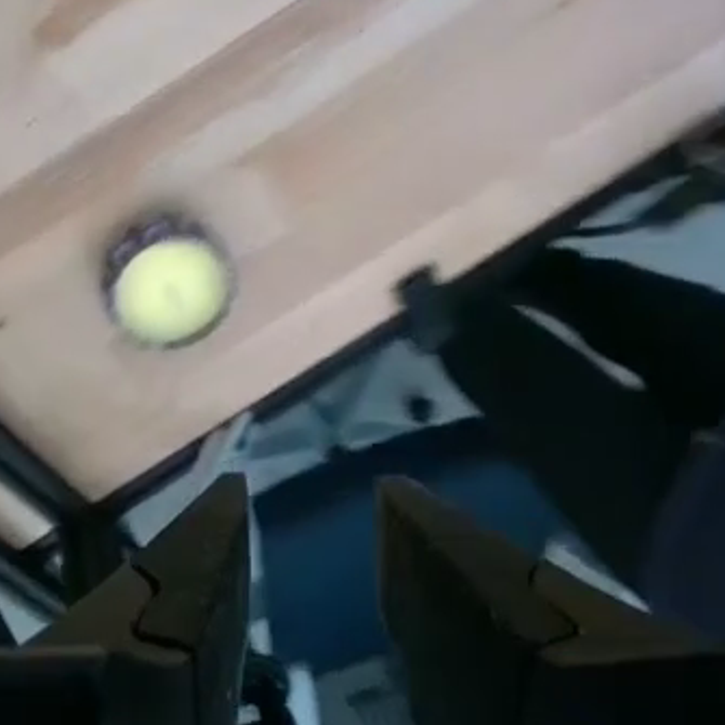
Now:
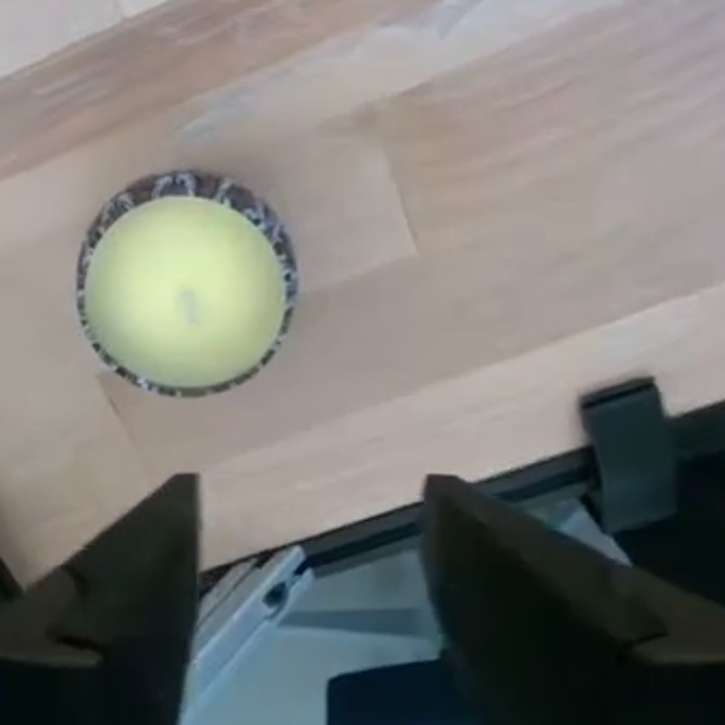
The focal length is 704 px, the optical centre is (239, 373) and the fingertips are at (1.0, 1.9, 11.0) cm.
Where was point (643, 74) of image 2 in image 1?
[398, 99]
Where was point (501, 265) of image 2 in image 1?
[337, 222]
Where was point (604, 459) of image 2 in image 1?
[415, 316]
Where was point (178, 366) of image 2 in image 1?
[175, 333]
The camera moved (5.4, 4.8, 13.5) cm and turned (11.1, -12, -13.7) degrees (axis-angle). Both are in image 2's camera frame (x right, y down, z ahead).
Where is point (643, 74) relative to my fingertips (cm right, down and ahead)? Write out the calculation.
Match in image 1: (398, 99)
Lens distortion: small
Without the rotation = (398, 99) rotated by (-11.1, 12, 13.7) degrees = (597, 294)
Shift in y = 294 - 74 = 220 px
Pixels from centre = 294 - 373 = -79 px
Depth = (focal length * move down - pixels from centre * move ahead) / shift = (704 * 4.8 - (-79) * 13.5) / 220 = (3379.2 - (-1066.5)) / 220 = 4445.7 / 220 = 20.2 cm
Right of the camera ≈ 11.8 cm
Down from the camera ≈ -8.7 cm
Offset = (right, down, depth) - fingertips = (11.8, -8.7, 20.2) - (1.0, 1.9, 11.0) = (10.8, -10.6, 9.2) cm
Between the fingers? no
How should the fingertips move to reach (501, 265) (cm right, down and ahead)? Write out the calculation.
Match in image 1: (337, 222)
Lens distortion: small
Without the rotation = (337, 222) rotated by (-11.1, 12, 13.7) degrees = (508, 402)
Shift in y = 402 - 265 = 137 px
Pixels from centre = 402 - 373 = 29 px
Depth = (focal length * move down - pixels from centre * move ahead) / shift = (704 * 4.8 - 29 * 13.5) / 137 = (3379.2 - 391.5) / 137 = 2987.7 / 137 = 21.8 cm
Right of the camera = (x - centre x) * depth / focal length = (501 - 239) * 21.8 / 704 = 8.1 cm
Down from the camera = (y - centre y) * depth / focal length = (265 - 373) * 21.8 / 704 = -3.3 cm
Offset = (right, down, depth) - fingertips = (8.1, -3.3, 21.8) - (1.0, 1.9, 11.0) = (7.1, -5.2, 10.8) cm
Between the fingers? no
